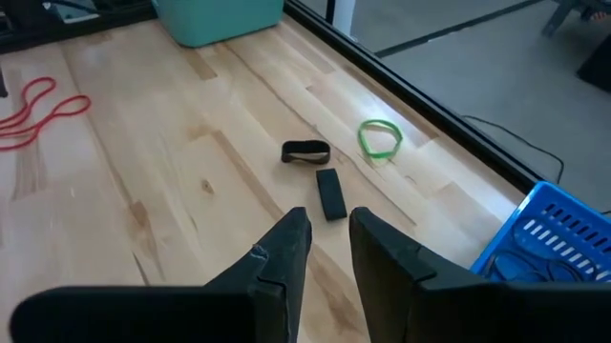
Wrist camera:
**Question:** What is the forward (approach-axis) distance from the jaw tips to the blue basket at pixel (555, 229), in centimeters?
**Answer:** Close to 14.5 centimeters.

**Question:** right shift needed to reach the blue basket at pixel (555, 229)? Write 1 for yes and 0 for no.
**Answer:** 1

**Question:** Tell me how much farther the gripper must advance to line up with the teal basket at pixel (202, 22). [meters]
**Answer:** 0.392 meters forward.

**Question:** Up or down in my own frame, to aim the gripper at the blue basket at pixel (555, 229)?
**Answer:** The gripper should go down.

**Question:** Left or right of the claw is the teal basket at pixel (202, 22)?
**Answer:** I'd say left.

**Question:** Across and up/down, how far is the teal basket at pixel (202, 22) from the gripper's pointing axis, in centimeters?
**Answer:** Go 15.6 centimeters left and 9.6 centimeters up.

